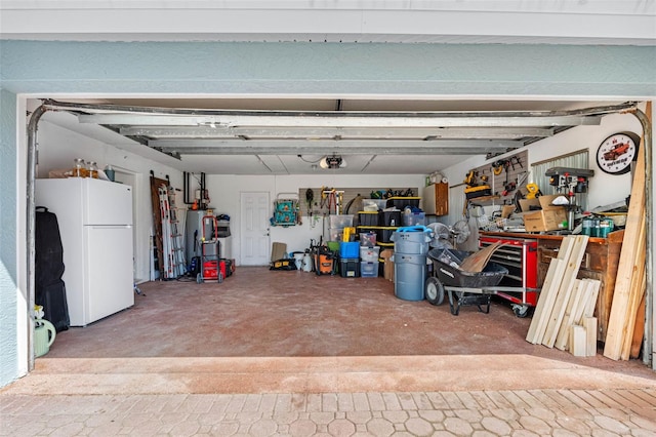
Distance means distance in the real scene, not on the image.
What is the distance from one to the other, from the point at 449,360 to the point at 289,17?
9.84ft

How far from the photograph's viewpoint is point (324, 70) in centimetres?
206

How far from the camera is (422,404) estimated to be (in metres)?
2.01

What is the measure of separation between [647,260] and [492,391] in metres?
1.86

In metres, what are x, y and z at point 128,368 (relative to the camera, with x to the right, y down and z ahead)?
(-1.75, 1.32, 2.50)

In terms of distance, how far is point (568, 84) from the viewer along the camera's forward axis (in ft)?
6.96

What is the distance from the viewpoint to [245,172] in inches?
309

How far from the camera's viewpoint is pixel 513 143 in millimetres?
4703

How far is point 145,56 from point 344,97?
148 centimetres

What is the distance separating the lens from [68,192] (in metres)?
3.45

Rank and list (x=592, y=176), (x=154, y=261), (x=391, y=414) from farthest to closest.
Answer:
(x=154, y=261) > (x=592, y=176) > (x=391, y=414)

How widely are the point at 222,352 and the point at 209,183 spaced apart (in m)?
6.39

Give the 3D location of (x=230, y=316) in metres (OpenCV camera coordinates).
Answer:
(-1.32, 1.32, 3.85)

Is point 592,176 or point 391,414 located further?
point 592,176

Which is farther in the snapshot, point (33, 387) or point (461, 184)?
point (461, 184)

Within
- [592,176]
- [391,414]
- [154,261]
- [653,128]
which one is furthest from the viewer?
[154,261]

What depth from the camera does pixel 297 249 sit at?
8344 mm

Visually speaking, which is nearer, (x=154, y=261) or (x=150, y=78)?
(x=150, y=78)

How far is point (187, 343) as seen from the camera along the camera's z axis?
302 cm

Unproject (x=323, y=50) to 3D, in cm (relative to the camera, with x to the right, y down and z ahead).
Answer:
(-3, -120, 204)

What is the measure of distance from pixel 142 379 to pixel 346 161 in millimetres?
5151

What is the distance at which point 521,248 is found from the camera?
371 cm

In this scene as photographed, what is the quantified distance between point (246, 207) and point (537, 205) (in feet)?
22.4
